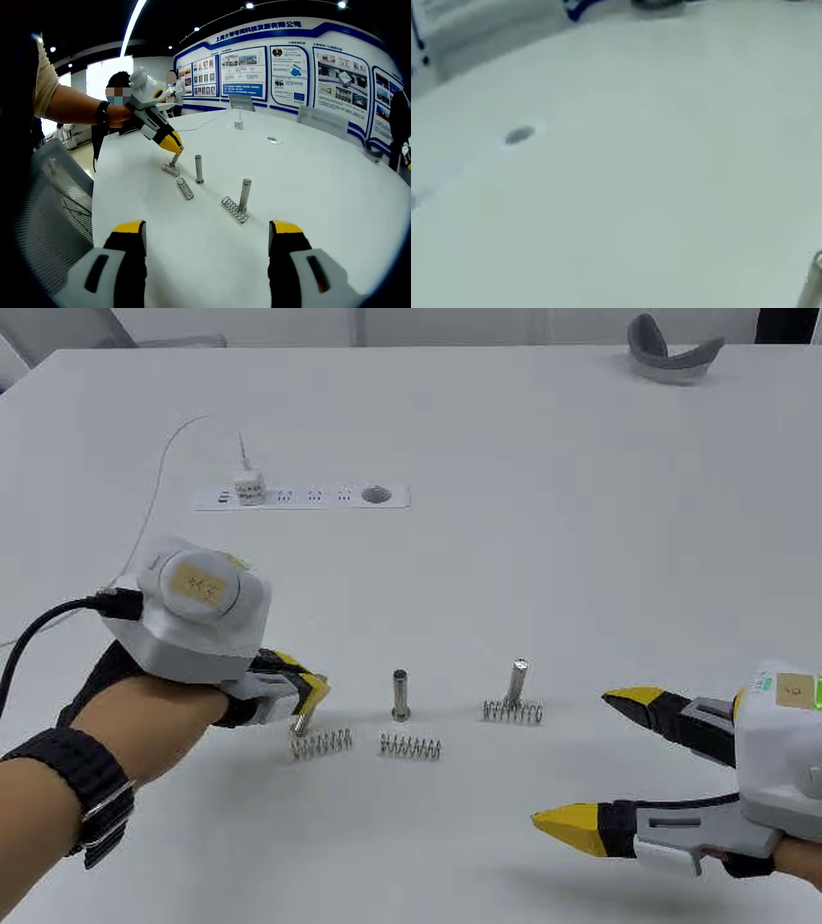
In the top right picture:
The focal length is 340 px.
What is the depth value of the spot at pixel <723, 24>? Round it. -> The spot at pixel <723, 24> sits about 76 centimeters away.
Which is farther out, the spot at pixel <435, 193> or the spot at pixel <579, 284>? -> The spot at pixel <435, 193> is farther.
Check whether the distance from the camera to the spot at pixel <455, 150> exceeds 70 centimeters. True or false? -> false
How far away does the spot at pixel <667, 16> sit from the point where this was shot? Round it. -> 91 centimeters, roughly.
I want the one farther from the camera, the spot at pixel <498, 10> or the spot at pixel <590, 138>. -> The spot at pixel <498, 10> is farther.
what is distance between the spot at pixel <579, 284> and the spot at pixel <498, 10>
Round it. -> Roughly 90 centimeters in a straight line.
